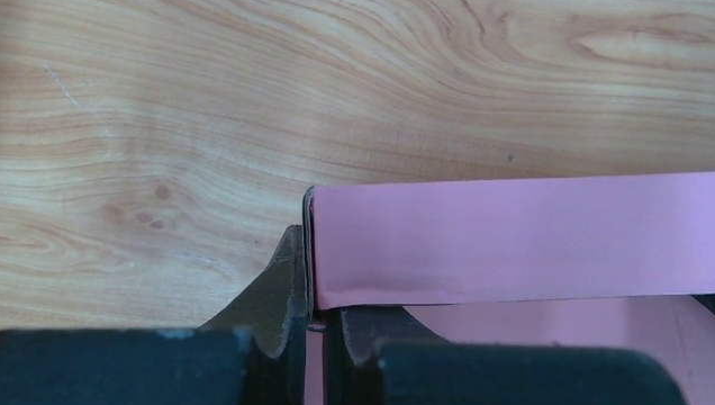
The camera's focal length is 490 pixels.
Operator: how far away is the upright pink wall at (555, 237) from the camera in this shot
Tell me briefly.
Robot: It's 8.9 centimetres away.
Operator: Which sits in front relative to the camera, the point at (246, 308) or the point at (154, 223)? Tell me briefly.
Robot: Closer: the point at (246, 308)
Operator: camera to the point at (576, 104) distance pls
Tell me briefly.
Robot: Close to 17.7 centimetres.
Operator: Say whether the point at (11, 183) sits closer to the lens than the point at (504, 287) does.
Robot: no
